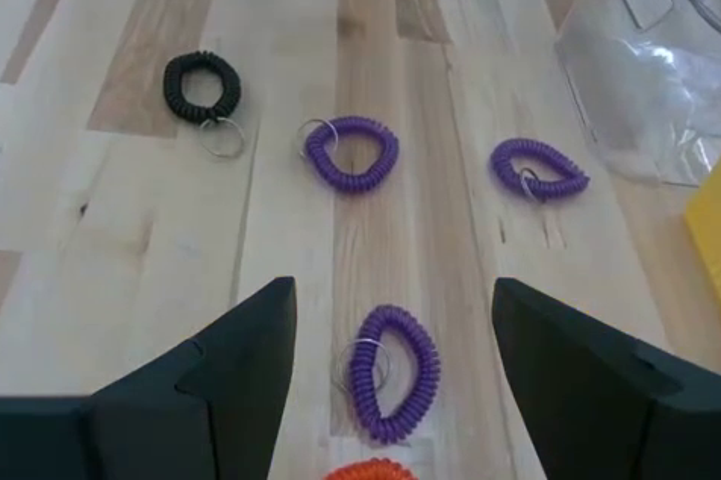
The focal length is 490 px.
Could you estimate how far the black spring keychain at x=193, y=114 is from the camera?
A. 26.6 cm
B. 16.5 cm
A
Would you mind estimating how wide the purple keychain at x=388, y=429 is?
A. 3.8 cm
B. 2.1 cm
A
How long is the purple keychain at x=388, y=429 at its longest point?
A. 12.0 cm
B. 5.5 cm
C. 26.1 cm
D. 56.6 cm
B
